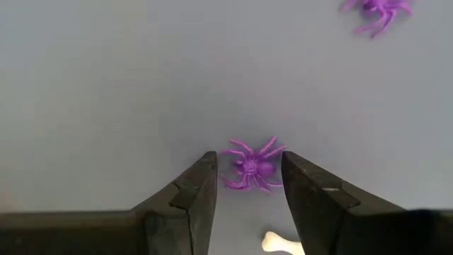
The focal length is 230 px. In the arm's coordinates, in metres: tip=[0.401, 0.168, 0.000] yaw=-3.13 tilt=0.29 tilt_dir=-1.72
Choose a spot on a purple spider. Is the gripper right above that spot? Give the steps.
Purple spider: at (252, 168)
Where the gripper would land: (248, 166)
Offset right in the picture ≈ 0.002 m
Offset up in the picture ≈ -0.001 m
Picture right, in the arm's axes = (cos(yaw), sin(yaw)) = (cos(-3.13), sin(-3.13)) = (-1.000, -0.012)
Picture up, in the arm's axes = (-sin(yaw), cos(yaw)) = (0.012, -1.000)
Move = offset right * picture right + offset up * picture up = 0.002 * (-1.000, -0.012) + (-0.001) * (0.012, -1.000) = (-0.002, 0.001) m
Goal = tip + move = (0.401, 0.168) + (-0.002, 0.001) = (0.399, 0.169) m
Length of the move = sqrt((-0.002)^2 + 0.001^2) = 0.002 m
Lined up (within 0.02 m)? 0.002 < 0.02, so yes
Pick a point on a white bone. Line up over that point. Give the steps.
White bone: at (284, 243)
Where the gripper would land: (248, 166)
Offset right in the picture ≈ 0.018 m
Offset up in the picture ≈ -0.039 m
Picture right, in the arm's axes = (cos(yaw), sin(yaw)) = (cos(-3.13), sin(-3.13)) = (-1.000, -0.012)
Picture up, in the arm's axes = (-sin(yaw), cos(yaw)) = (0.012, -1.000)
Move = offset right * picture right + offset up * picture up = 0.018 * (-1.000, -0.012) + (-0.039) * (0.012, -1.000) = (-0.018, 0.039) m
Goal = tip + move = (0.401, 0.168) + (-0.018, 0.039) = (0.383, 0.207) m
Length of the move = sqrt((-0.018)^2 + 0.039^2) = 0.043 m
Already lined up (within 0.02 m)? 0.043 >= 0.02, so no
